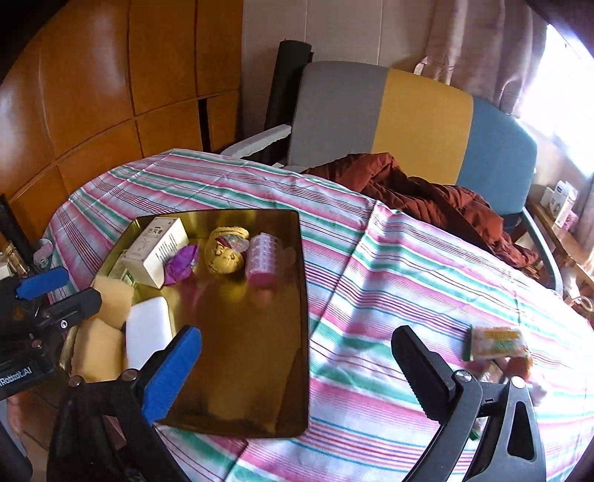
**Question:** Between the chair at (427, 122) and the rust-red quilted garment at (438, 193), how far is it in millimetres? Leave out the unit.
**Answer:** 446

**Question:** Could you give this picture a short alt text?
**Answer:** Robot grippers over a table with a tray of small items

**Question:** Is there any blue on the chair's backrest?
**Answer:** Yes, on its right-hand section.

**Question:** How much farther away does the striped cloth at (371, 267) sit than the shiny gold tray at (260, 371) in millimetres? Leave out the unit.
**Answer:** 116

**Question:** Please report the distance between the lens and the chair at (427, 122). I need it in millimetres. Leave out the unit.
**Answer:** 663

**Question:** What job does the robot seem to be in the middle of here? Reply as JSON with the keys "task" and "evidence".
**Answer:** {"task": "possibly sorting or moving small items to or from a container", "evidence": "grippers are near a table with some items grouped together and a few others lying apart"}

